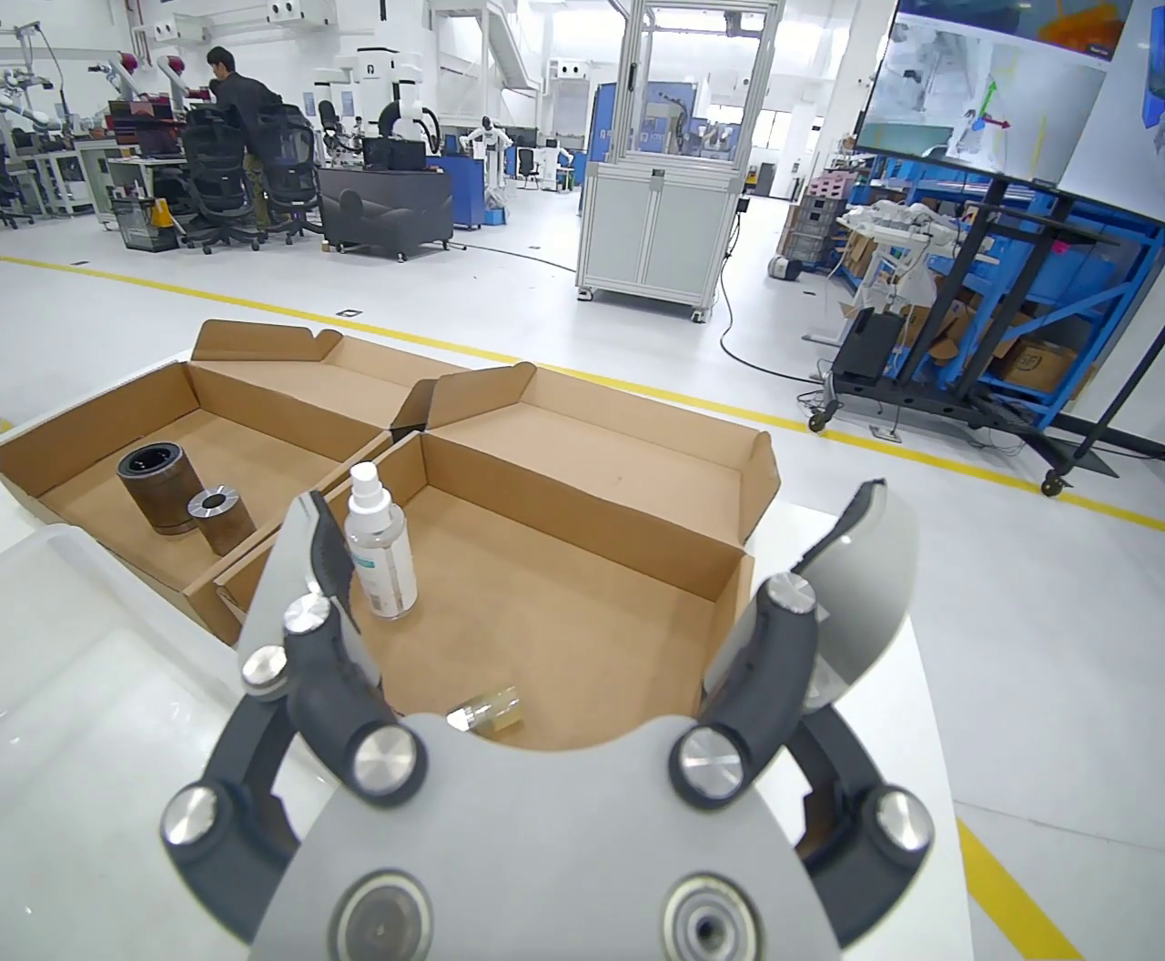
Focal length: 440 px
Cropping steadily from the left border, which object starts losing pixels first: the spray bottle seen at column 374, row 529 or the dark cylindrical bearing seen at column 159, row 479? The dark cylindrical bearing.
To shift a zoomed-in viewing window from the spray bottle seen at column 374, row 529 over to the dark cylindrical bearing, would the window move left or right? Left.
